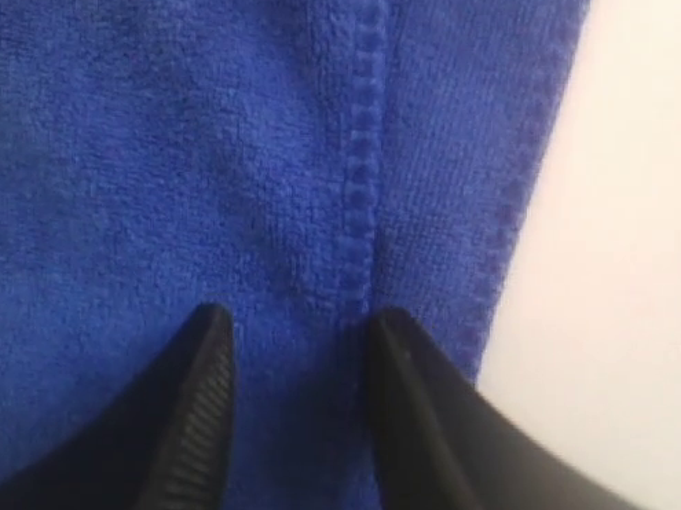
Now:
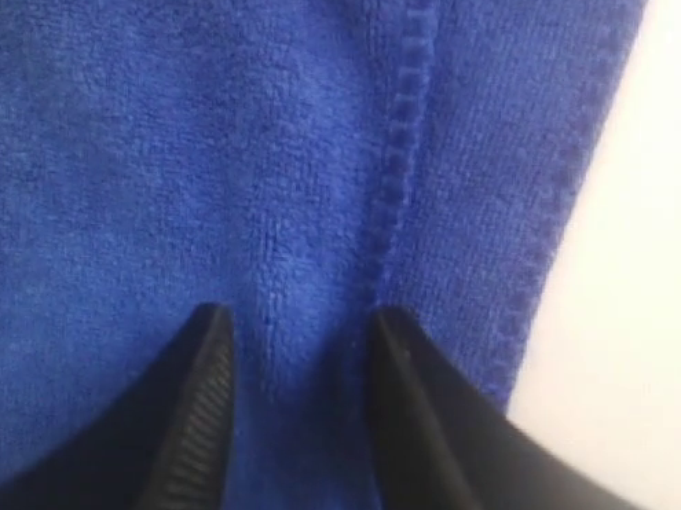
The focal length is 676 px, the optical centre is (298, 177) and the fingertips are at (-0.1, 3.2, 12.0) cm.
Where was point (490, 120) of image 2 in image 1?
[435, 158]
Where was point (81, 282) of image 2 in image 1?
[26, 323]
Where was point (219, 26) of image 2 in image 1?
[170, 71]
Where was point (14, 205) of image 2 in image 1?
out of view
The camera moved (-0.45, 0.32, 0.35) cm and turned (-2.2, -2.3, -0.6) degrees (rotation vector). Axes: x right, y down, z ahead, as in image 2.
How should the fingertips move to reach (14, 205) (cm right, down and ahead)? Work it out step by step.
Match in image 1: out of view, so can't triangulate
Estimated depth: about 12.3 cm
Right of the camera = (x - centre x) * depth / focal length = (14 - 298) * 12.3 / 676 = -5.2 cm
Down from the camera = (y - centre y) * depth / focal length = (205 - 177) * 12.3 / 676 = 0.5 cm
From the fingertips = (right, down, depth) - fingertips = (-5.2, 0.5, 12.3) - (-0.1, 3.2, 12.0) = (-5.1, -2.7, 0.3) cm
Between the fingers? no
